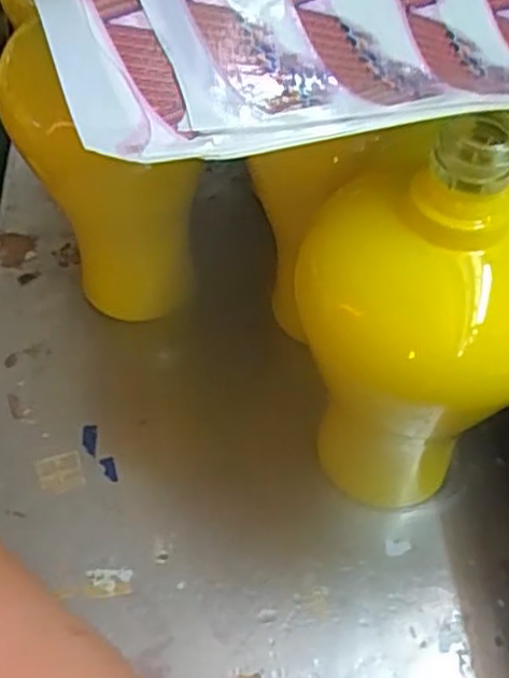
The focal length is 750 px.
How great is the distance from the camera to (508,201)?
249 millimetres

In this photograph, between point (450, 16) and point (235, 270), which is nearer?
point (450, 16)

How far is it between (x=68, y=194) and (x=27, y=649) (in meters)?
0.245

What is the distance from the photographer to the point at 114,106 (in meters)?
0.216

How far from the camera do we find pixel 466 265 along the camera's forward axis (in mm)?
260

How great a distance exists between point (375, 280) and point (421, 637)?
17.6cm

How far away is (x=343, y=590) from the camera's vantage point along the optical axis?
14.13 inches

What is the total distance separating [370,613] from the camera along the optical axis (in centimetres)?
35.3

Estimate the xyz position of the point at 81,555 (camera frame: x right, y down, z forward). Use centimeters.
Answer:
(-8.5, 10.6, 36.6)

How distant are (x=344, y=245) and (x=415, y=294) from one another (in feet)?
0.114

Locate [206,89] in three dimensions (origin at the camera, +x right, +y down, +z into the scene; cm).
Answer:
(-1.6, -8.3, 25.4)

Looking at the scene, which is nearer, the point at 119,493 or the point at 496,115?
the point at 496,115

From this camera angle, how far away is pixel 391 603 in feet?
1.167

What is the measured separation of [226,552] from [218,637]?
0.042 metres

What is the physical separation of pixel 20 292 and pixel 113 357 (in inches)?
3.09

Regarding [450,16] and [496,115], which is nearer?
[496,115]

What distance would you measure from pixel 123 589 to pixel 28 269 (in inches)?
8.73

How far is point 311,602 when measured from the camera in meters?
0.355

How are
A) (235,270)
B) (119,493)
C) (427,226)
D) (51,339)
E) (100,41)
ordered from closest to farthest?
(100,41) → (427,226) → (119,493) → (51,339) → (235,270)

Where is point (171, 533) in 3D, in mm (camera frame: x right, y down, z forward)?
(-42, 97, 376)

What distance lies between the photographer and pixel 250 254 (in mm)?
513

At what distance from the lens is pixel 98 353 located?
44.8 centimetres

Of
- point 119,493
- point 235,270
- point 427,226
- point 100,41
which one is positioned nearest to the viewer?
point 100,41
